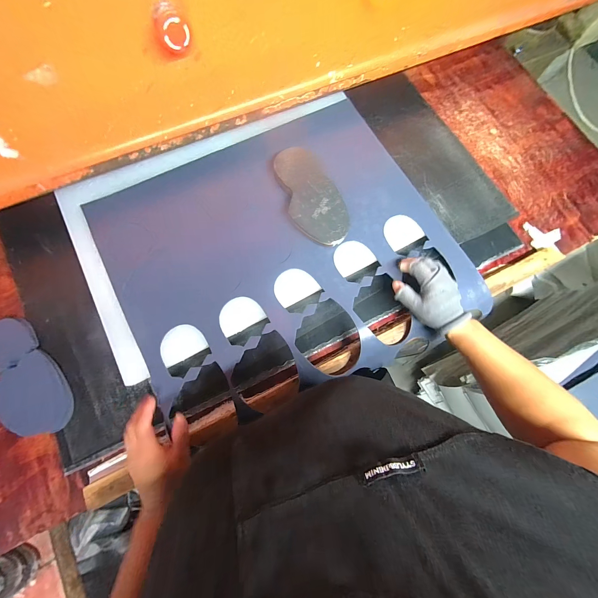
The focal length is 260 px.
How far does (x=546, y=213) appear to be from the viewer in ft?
1.77

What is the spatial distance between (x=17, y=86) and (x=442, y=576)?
599 millimetres

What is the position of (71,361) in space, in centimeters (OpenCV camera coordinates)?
(-36.6, 10.1, 42.6)

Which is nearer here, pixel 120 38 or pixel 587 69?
pixel 120 38

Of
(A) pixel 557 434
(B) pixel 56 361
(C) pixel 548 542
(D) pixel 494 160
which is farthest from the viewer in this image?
(D) pixel 494 160

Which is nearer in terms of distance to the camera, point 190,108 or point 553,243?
point 190,108

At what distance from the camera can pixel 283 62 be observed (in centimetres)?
42.7

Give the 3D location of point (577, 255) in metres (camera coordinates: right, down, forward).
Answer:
(1.556, -0.243, 1.480)

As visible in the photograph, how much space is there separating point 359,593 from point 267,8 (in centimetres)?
60.8

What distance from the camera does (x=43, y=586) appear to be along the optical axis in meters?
0.54

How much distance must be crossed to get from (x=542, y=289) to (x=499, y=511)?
178.2cm

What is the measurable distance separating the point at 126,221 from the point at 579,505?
628mm

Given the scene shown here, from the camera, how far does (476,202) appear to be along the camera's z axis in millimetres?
538

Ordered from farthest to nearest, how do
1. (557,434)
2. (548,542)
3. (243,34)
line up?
(243,34)
(557,434)
(548,542)

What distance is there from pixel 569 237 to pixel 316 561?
2.307 ft

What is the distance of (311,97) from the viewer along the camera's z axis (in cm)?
49.0

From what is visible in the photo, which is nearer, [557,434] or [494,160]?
[557,434]

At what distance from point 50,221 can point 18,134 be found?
15.3cm

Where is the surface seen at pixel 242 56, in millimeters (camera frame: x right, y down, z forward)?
(-84, -365, 398)

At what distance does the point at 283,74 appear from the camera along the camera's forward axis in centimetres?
44.1

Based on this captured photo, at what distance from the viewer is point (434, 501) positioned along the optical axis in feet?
0.53

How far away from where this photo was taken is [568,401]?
31.3 cm

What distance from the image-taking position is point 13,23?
0.28 metres
